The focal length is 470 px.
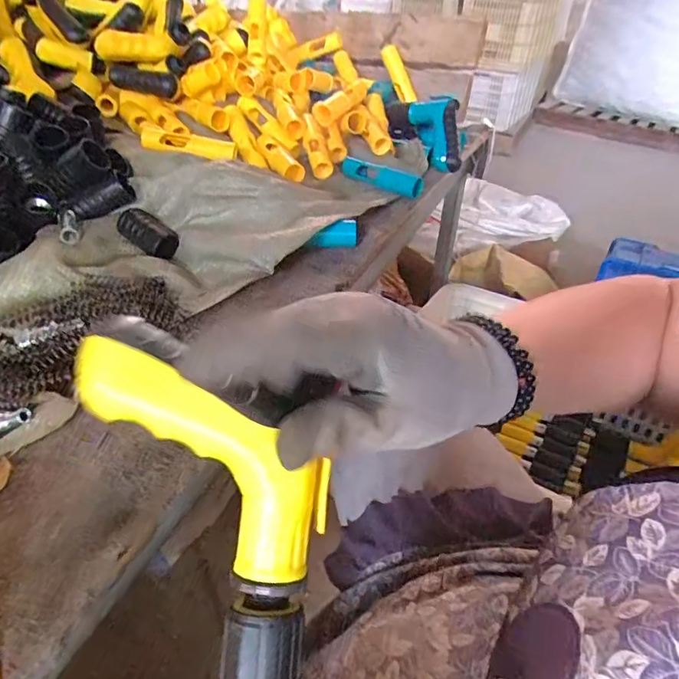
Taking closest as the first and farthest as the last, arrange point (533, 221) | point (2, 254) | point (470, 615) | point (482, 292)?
point (470, 615)
point (2, 254)
point (482, 292)
point (533, 221)

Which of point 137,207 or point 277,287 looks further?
point 137,207

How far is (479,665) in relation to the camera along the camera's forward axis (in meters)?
0.267

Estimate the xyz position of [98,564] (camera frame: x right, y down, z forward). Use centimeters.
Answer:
(-14.0, 13.1, 27.5)

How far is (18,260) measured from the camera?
18.11 inches

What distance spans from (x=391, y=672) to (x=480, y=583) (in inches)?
3.55

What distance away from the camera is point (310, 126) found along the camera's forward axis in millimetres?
684

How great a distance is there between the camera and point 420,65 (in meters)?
0.854

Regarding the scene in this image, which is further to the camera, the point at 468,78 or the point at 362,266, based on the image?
the point at 468,78

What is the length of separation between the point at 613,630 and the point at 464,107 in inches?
36.88

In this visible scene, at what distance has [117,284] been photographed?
45.0cm

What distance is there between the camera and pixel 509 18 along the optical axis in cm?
199.3

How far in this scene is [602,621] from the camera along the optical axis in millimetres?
180

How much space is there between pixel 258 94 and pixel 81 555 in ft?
2.298

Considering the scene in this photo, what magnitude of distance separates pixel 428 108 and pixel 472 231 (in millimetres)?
846

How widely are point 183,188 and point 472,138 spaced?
565 mm

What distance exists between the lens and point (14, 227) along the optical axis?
18.73 inches

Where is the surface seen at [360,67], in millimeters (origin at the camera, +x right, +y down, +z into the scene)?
(39, -500, 872)

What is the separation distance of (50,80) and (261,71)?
1.006 ft

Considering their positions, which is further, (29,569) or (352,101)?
(352,101)

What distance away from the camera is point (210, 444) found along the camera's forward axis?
20.3 cm

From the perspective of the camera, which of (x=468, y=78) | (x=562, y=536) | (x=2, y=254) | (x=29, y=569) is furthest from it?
(x=468, y=78)

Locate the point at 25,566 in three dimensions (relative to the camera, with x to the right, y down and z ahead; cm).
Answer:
(-17.6, 12.7, 26.6)
